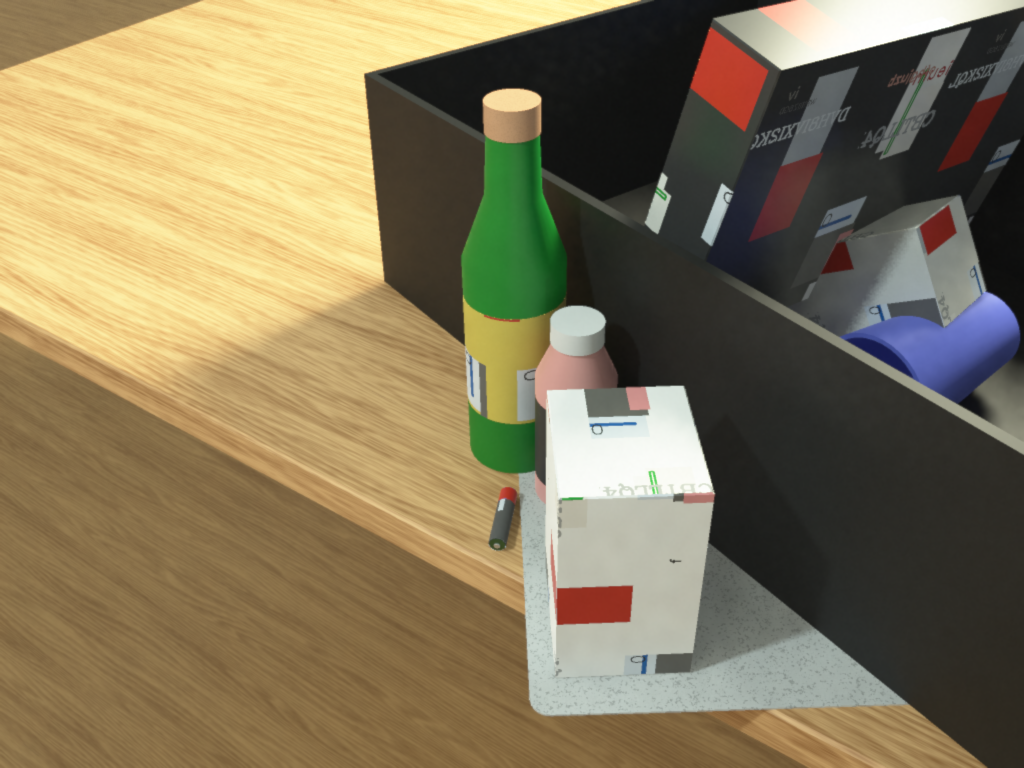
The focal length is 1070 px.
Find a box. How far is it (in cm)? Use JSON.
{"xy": [899, 270], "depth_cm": 66.4}
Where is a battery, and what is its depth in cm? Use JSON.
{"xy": [502, 519], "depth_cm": 62.4}
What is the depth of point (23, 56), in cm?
350.9
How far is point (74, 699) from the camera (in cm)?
148.7
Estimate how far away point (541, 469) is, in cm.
63.5
